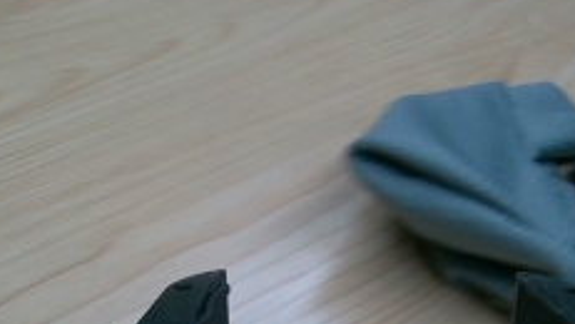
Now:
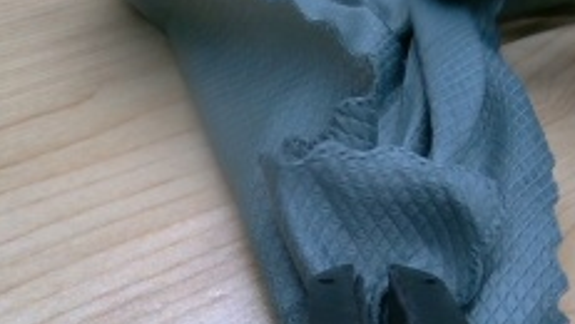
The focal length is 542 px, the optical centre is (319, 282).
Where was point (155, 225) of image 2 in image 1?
out of view
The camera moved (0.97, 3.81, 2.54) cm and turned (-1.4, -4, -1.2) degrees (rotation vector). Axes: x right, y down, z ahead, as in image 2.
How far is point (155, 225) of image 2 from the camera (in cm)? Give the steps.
Match in image 1: out of view, so can't triangulate
Depth by eye: about 13.5 cm
